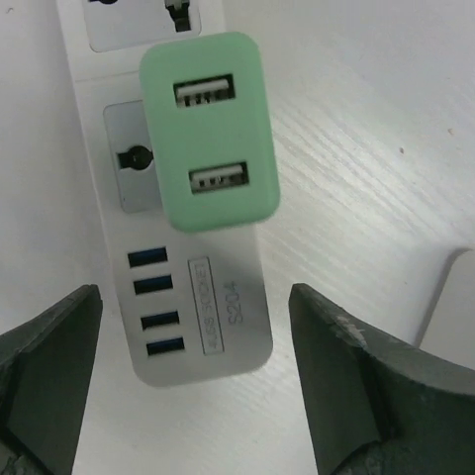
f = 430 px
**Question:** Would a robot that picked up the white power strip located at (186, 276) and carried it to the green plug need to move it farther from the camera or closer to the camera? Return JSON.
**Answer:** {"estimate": "closer"}

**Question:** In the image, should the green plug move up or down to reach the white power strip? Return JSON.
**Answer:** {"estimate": "down"}

